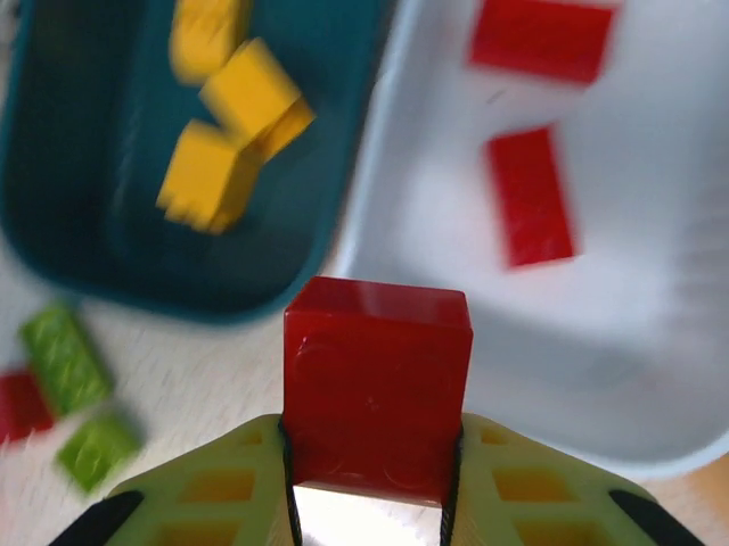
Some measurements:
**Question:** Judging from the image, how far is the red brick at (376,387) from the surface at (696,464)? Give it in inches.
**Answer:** They're about 5.9in apart.

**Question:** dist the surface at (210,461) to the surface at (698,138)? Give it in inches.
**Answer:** That's roughly 10.1in.

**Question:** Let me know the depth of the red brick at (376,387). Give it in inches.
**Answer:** 3.0in.

